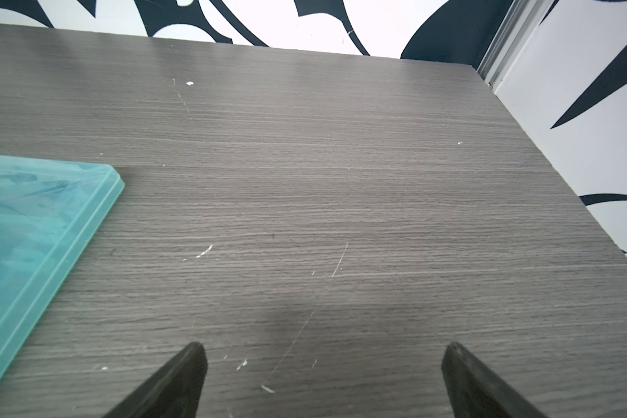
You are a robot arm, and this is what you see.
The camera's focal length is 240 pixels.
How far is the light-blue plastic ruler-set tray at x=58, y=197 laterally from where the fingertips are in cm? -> 19.8 centimeters left
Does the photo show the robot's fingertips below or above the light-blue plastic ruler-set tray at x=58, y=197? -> below
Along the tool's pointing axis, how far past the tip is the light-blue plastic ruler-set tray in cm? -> 9.6 centimeters
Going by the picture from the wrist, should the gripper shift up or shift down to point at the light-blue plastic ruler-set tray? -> up
